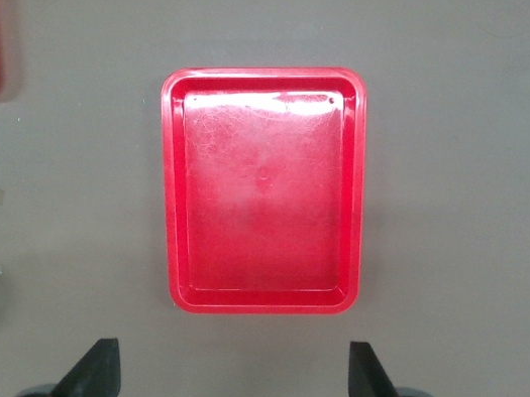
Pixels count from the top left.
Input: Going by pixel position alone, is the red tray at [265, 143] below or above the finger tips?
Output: Above
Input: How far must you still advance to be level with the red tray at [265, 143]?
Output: ~38.9 cm
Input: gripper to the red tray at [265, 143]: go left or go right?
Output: Right
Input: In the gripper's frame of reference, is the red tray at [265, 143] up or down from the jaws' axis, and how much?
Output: Up by 10.4 cm
